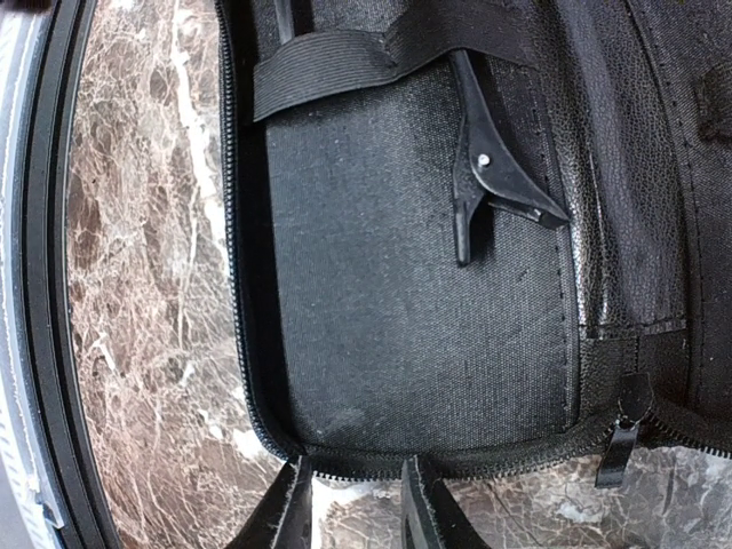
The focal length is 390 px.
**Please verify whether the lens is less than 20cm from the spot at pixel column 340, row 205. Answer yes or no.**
Yes

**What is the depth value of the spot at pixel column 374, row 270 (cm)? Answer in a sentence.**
From where the picture was taken, the spot at pixel column 374, row 270 is about 9.6cm away.

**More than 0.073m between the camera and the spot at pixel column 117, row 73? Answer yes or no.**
Yes

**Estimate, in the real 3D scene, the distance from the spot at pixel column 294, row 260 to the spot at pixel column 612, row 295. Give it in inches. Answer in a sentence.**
Measured point to point, the spot at pixel column 294, row 260 and the spot at pixel column 612, row 295 are 3.1in apart.

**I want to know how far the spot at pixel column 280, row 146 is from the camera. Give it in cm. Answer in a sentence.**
Seen from the camera, the spot at pixel column 280, row 146 lies at a depth of 10.1cm.

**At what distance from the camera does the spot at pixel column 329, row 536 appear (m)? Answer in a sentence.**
In this image, the depth of the spot at pixel column 329, row 536 is roughly 0.111m.

